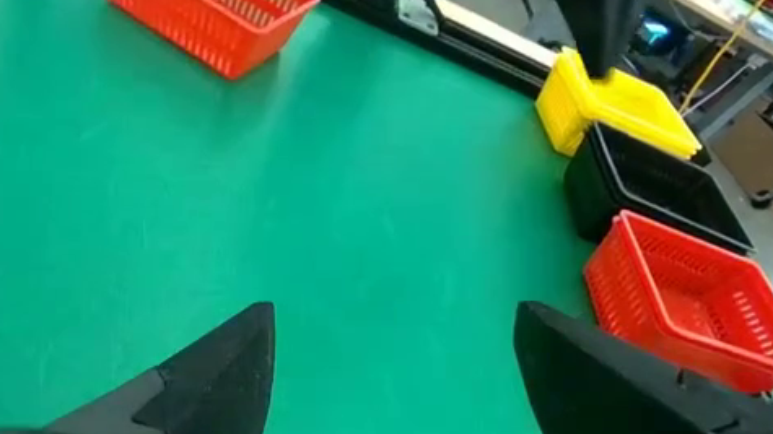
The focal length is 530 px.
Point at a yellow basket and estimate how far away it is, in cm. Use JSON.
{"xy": [575, 108], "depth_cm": 52.8}
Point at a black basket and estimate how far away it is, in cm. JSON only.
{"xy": [614, 173], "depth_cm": 43.8}
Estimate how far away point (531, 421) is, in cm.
31.9
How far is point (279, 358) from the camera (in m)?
0.277
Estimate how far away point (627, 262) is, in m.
0.382
